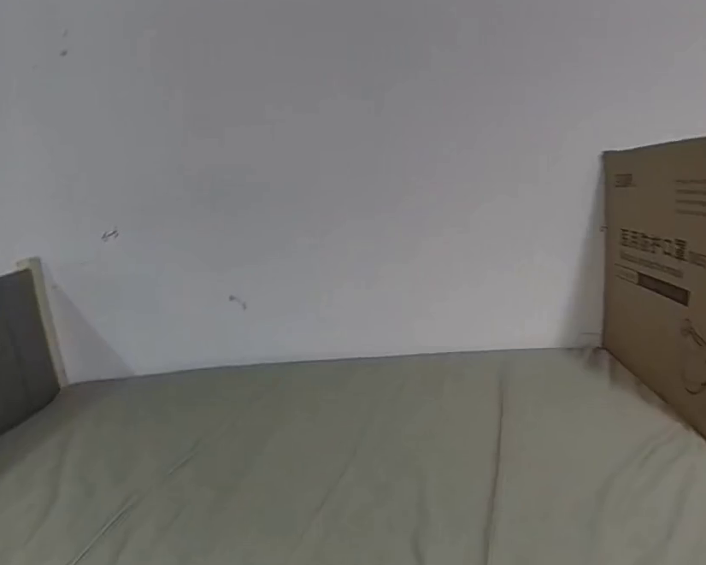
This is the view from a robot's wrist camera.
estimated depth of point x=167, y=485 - 0.647m
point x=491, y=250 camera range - 1.152m
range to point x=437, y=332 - 1.191m
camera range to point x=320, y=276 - 1.190m
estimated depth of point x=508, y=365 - 1.049m
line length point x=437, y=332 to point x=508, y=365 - 0.210m
